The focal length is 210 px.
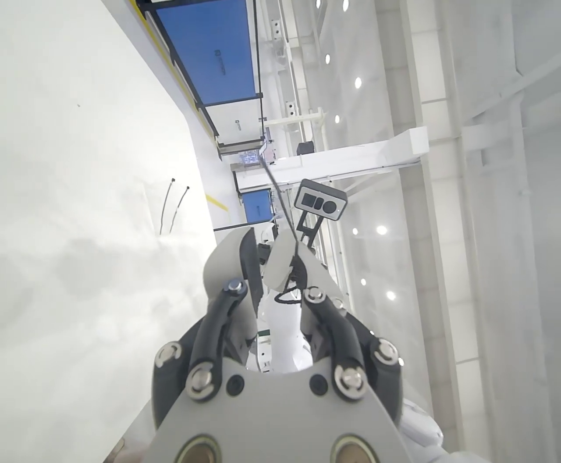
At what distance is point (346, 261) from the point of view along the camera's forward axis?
5.979 m

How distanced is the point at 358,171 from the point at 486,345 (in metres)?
3.239

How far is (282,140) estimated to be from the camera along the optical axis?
17.991 ft

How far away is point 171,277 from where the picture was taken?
0.362 metres

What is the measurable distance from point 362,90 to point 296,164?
2435 mm

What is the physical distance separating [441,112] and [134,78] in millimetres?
4453

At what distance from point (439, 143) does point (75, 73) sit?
4213 millimetres

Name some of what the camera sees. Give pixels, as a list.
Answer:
- zip tie (280, 202)

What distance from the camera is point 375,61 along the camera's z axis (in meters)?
3.763

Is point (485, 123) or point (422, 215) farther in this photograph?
point (422, 215)

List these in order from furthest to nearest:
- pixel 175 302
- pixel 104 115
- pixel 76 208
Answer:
pixel 175 302, pixel 104 115, pixel 76 208

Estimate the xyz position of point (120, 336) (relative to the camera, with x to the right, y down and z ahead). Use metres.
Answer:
(-0.180, 0.105, 0.225)

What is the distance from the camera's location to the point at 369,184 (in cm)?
465.2

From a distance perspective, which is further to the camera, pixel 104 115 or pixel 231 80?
pixel 231 80

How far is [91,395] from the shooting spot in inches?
6.91

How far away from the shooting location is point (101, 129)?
0.260 meters

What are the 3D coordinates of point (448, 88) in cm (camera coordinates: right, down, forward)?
(275.5, -251.0, 305.2)

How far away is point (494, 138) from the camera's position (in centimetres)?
248.1
